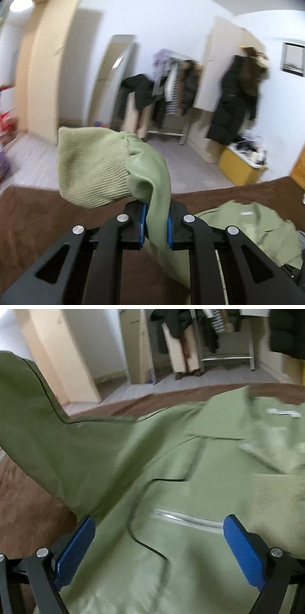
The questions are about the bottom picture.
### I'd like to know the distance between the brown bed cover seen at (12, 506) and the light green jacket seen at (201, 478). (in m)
0.399 m

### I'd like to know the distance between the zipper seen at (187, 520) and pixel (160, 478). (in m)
0.067 m

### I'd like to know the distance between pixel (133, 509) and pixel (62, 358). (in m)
1.941 m

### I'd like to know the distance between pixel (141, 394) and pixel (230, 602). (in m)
1.606 m

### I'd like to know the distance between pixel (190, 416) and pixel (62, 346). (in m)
1.776 m

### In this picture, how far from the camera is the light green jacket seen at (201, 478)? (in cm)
21.2 cm

